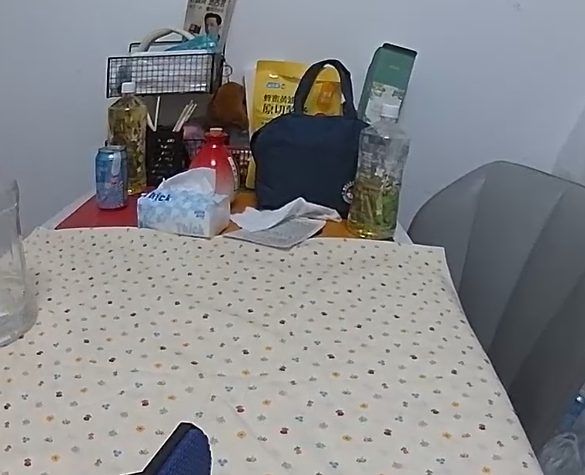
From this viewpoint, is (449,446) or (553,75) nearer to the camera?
(449,446)

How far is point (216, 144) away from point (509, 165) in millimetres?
584

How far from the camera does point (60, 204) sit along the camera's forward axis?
1211mm

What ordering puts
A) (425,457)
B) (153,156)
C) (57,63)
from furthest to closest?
(57,63) > (153,156) > (425,457)

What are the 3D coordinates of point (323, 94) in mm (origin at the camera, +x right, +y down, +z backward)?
(56, -301, -966)

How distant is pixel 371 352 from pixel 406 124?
0.820 m

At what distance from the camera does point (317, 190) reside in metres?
0.868

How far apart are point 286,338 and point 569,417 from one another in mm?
955

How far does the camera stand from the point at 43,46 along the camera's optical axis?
1.075 meters

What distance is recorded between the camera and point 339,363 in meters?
0.468

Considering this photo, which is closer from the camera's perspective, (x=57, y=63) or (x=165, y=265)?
(x=165, y=265)

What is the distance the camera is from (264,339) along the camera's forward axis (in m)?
0.501

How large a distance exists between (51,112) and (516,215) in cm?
116.6

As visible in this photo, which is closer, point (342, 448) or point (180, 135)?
point (342, 448)

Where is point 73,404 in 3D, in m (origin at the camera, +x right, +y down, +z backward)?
(-0.207, 0.142, -0.382)

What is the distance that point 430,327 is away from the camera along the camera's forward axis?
54.7 centimetres

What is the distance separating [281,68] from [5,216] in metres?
0.682

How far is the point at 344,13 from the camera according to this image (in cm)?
107.3

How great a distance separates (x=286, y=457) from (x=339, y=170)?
59.4 cm

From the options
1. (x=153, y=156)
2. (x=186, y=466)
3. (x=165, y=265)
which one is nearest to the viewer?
(x=186, y=466)

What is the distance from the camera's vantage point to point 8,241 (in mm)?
450

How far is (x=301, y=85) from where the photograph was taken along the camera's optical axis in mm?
869

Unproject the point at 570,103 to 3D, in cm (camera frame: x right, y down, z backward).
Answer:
(75.4, -40.3, -112.9)
